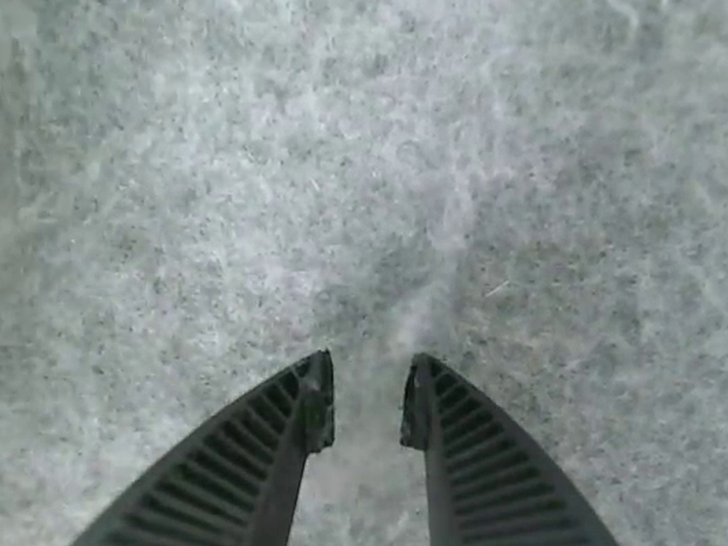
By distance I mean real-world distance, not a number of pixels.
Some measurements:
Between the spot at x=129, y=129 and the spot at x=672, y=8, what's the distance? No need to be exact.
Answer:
~12cm
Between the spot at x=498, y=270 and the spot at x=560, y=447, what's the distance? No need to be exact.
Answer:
~4cm
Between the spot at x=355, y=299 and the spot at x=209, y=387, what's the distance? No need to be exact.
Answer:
~4cm
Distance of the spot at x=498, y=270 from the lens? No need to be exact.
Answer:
It's 14cm away.
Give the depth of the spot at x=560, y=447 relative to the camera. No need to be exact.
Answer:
Depth: 14cm.
